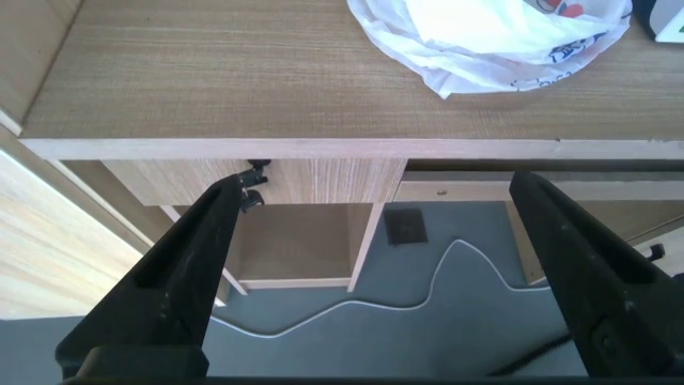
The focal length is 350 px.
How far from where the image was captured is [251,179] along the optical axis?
12.78 inches

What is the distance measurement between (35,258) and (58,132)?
1.067 feet

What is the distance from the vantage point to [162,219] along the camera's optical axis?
0.484m

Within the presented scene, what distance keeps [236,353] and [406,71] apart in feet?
2.527

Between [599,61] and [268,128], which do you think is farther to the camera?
[599,61]

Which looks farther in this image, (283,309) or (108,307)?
(283,309)

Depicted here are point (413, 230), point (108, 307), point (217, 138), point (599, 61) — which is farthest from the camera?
point (413, 230)

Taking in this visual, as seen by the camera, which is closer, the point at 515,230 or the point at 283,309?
the point at 283,309

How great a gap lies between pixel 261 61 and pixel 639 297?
12.37 inches

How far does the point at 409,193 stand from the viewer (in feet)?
1.349

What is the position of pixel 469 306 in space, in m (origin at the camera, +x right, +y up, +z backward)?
(0.341, -0.285, -0.920)

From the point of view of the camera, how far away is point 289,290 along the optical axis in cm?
90.7

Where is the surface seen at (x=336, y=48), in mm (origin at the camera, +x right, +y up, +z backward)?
(-4, 143, -333)

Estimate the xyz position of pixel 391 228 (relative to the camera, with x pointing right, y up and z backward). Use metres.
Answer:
(0.146, -0.086, -0.999)

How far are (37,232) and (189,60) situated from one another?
0.935ft

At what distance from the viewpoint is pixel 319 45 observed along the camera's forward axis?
0.333 metres

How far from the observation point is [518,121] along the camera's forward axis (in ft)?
1.002

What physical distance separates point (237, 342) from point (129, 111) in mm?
706

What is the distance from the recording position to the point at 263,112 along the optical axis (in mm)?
289

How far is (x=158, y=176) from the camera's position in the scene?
1.121 feet

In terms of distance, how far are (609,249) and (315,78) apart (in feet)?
0.883

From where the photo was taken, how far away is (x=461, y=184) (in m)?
0.399

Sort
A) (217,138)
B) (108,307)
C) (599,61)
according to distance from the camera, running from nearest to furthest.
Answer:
(108,307) → (217,138) → (599,61)
